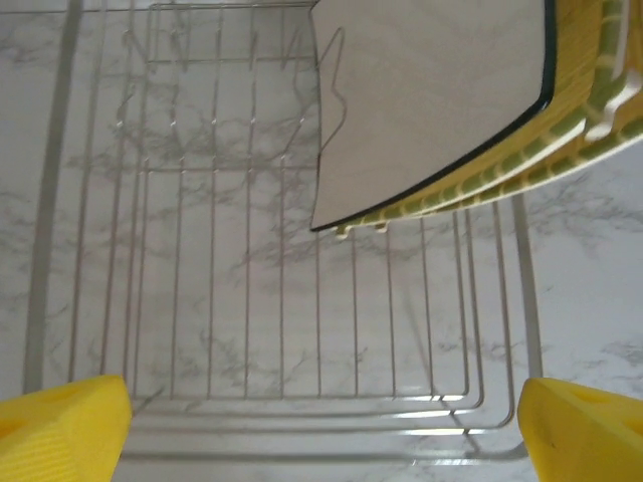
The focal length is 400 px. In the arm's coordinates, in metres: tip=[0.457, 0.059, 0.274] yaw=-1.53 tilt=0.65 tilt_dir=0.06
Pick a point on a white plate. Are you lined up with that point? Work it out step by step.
White plate: at (432, 90)
Where the gripper would land if lowered vertically: (328, 349)
Gap right in the picture ≈ 0.057 m
Gap up in the picture ≈ 0.143 m
Picture right, in the arm's axes = (cos(yaw), sin(yaw)) = (cos(-1.53), sin(-1.53)) = (0.041, -0.999)
Picture up, in the arm's axes = (-sin(yaw), cos(yaw)) = (0.999, 0.041)
Move = gap right * picture right + gap up * picture up = 0.057 * (0.041, -0.999) + 0.143 * (0.999, 0.041) = (0.145, -0.051) m
Goal = tip + move = (0.457, 0.059) + (0.145, -0.051) = (0.602, 0.008) m
Length of the move = sqrt(0.145^2 + (-0.051)^2) = 0.154 m
Lined up (within 0.02 m)? 0.154 >= 0.02, so no
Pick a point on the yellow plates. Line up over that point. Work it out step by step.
Yellow plates: at (588, 110)
Where the gripper would land if lowered vertically: (328, 349)
Gap right in the picture ≈ 0.098 m
Gap up in the picture ≈ 0.096 m
Picture right, in the arm's axes = (cos(yaw), sin(yaw)) = (cos(-1.53), sin(-1.53)) = (0.041, -0.999)
Picture up, in the arm's axes = (-sin(yaw), cos(yaw)) = (0.999, 0.041)
Move = gap right * picture right + gap up * picture up = 0.098 * (0.041, -0.999) + 0.096 * (0.999, 0.041) = (0.100, -0.094) m
Goal = tip + move = (0.457, 0.059) + (0.100, -0.094) = (0.557, -0.035) m
Length of the move = sqrt(0.100^2 + (-0.094)^2) = 0.137 m
Lined up before moving (within 0.02 m)? 0.137 >= 0.02, so no
